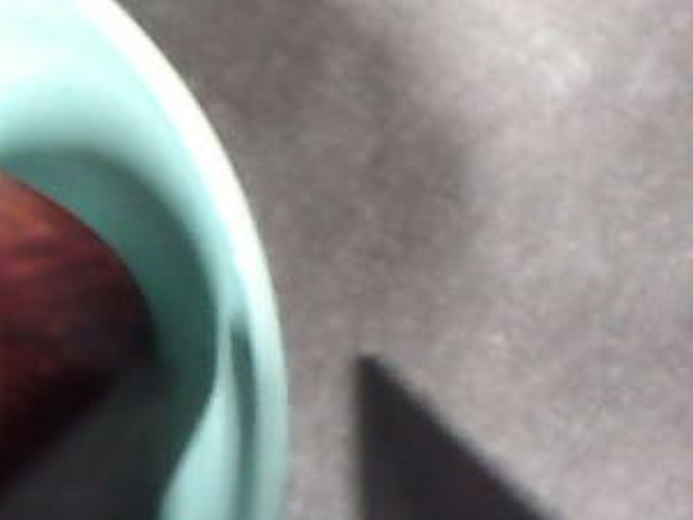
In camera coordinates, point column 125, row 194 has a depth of 146 mm.
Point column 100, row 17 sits 103 mm from the camera.
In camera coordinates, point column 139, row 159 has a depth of 140 mm.
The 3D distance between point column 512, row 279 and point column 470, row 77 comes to 30 mm.
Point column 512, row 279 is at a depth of 153 mm.
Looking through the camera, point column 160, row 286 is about 144 mm away.
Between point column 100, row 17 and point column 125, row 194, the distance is 46 mm.
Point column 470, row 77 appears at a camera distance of 154 mm.
